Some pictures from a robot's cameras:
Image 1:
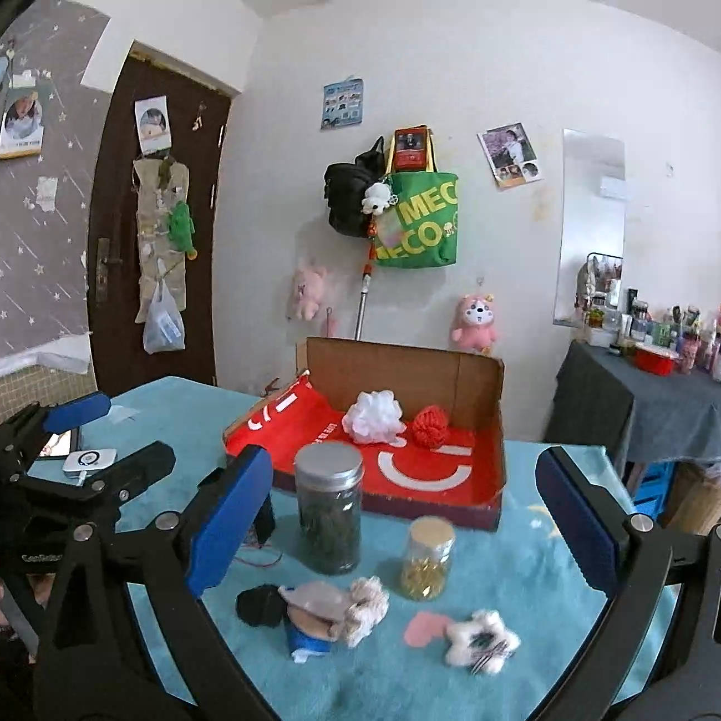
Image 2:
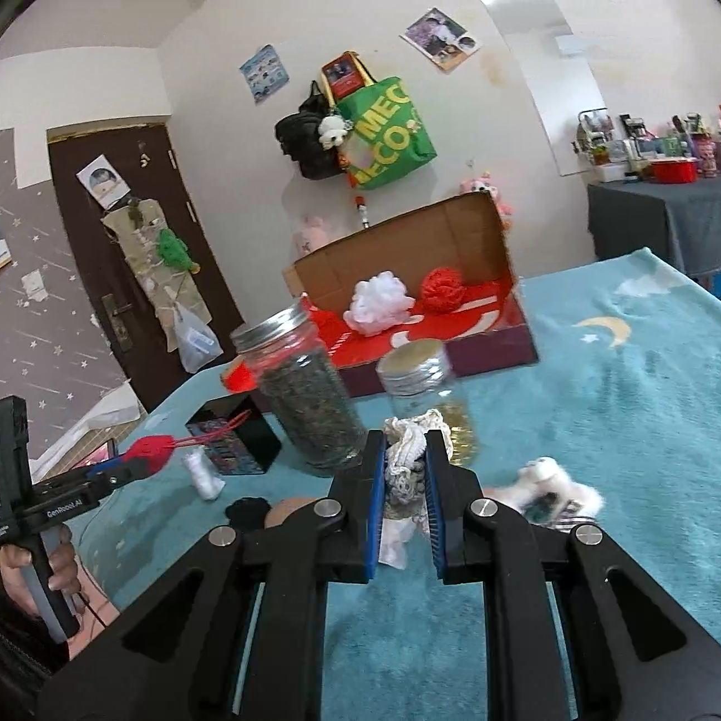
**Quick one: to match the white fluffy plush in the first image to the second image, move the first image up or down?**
up

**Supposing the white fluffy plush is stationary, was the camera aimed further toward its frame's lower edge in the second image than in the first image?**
yes

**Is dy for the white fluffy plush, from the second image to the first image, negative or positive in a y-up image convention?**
negative

